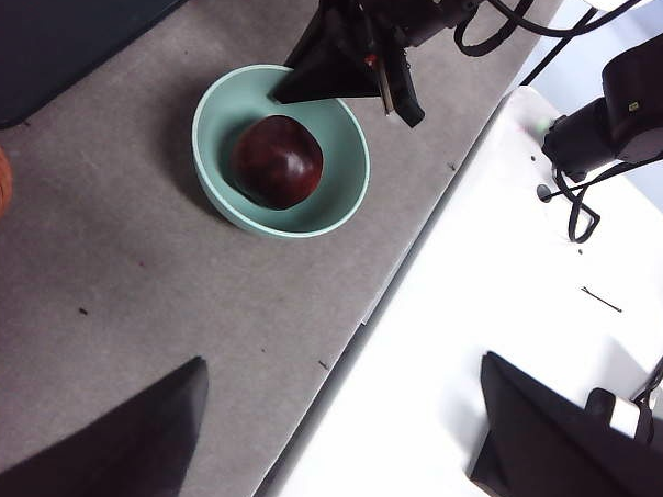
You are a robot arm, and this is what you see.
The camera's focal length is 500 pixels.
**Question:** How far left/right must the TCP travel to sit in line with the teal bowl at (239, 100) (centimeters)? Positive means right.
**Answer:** -7.4

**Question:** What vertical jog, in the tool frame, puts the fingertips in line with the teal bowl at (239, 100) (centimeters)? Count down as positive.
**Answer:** -4.6

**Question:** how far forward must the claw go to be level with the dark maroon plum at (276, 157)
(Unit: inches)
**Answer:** 8.2

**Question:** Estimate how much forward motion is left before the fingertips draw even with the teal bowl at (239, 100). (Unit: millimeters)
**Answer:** 253

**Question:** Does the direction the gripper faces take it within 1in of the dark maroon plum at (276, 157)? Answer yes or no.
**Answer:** no

